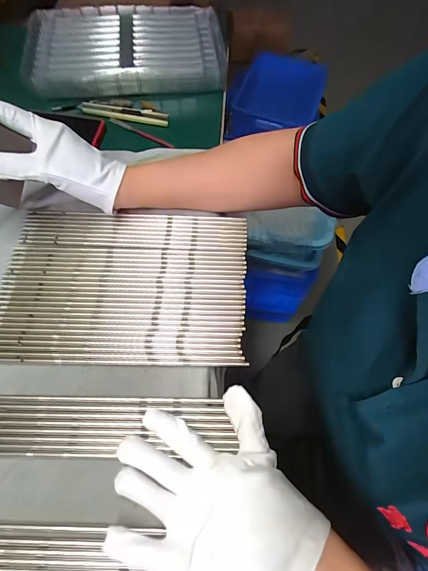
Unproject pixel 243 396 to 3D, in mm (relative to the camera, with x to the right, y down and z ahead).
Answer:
(25, 96, 245)

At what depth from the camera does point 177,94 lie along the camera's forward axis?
470mm

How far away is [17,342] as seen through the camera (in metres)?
0.286

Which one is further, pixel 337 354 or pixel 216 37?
pixel 216 37

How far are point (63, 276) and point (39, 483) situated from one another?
19.5cm

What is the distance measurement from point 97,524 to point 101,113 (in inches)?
19.11

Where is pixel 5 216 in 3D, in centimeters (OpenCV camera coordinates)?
(-24.2, -7.6, 35.9)

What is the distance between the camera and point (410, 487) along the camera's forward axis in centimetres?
17.7

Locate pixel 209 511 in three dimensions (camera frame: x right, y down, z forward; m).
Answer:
(-0.003, 0.164, 0.199)

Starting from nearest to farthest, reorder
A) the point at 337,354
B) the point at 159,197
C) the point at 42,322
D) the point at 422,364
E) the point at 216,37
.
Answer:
the point at 422,364 < the point at 337,354 < the point at 42,322 < the point at 159,197 < the point at 216,37

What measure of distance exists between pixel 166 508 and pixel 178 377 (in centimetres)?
10.5

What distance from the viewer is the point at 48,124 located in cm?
30.3

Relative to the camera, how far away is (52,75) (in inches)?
17.68

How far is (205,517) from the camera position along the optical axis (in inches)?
7.79

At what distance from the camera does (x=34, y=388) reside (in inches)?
10.50

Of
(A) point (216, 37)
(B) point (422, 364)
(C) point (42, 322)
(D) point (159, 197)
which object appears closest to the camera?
(B) point (422, 364)

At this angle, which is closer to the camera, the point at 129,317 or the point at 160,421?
the point at 160,421

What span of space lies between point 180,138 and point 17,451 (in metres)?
0.485

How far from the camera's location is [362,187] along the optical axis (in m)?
0.255

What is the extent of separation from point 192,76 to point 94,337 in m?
0.396

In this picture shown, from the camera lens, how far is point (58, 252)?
0.336 metres

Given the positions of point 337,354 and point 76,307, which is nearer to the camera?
point 337,354

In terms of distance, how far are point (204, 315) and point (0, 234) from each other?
0.250m
